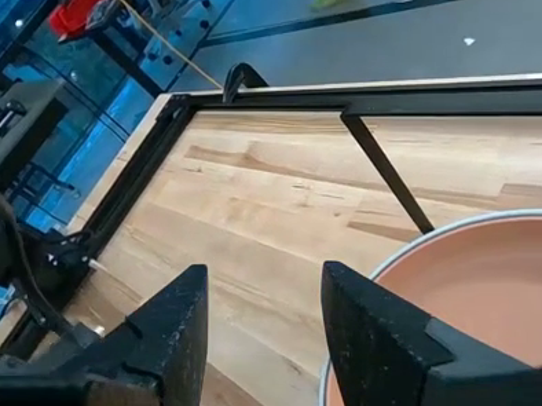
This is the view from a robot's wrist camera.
1. To point directly at the salmon plate at pixel [519, 300], which way does the arm need to shift in the wrist camera view, upward or downward?
down
2. Please estimate how far the salmon plate at pixel [519, 300] lies ahead of the gripper tips along its pointing axis. I need it in m. Number only.
0.096
3. left or right of the gripper, the salmon plate at pixel [519, 300]?
right
